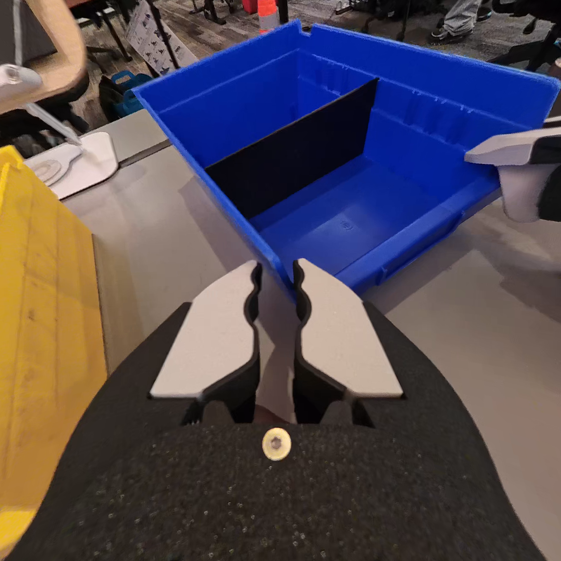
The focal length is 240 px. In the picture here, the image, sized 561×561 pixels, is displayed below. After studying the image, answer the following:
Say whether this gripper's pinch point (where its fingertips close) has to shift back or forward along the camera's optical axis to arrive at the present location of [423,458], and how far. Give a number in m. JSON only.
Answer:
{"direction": "back", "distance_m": 0.096}

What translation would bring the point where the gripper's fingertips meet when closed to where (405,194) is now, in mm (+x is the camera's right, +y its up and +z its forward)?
(133, 81, 106)

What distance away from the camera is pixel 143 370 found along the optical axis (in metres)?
0.068

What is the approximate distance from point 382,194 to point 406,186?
2.7 centimetres

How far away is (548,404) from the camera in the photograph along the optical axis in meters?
0.147

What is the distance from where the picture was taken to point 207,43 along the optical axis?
2731 mm

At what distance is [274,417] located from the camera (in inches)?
6.57

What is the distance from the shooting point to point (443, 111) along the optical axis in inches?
7.94

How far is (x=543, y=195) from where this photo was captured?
156 millimetres

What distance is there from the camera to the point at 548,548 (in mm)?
119

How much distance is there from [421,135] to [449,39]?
8.938ft

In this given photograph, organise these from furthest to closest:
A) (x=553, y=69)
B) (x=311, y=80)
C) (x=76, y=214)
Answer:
1. (x=553, y=69)
2. (x=76, y=214)
3. (x=311, y=80)

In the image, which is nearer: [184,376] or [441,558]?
[441,558]

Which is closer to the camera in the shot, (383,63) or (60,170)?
(383,63)

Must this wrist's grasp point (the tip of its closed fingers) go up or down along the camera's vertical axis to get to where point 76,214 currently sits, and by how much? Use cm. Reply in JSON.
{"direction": "up", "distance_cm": 8.2}

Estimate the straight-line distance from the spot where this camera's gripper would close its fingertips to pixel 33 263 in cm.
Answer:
18.6

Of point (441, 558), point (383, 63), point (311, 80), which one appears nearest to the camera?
point (441, 558)

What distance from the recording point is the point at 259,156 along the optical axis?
21.3 cm

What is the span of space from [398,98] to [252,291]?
252 millimetres

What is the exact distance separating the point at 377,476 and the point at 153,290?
246 millimetres

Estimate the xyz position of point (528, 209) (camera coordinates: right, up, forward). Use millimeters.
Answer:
(178, 50, 168)

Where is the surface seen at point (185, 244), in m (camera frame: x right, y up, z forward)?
(-0.107, 0.040, 0.264)

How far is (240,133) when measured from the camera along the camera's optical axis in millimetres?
321

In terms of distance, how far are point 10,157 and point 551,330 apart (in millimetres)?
471

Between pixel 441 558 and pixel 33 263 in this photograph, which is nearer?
pixel 441 558

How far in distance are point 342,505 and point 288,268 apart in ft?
0.628

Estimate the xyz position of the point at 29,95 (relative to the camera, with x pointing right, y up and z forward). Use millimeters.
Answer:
(-268, 198, 251)
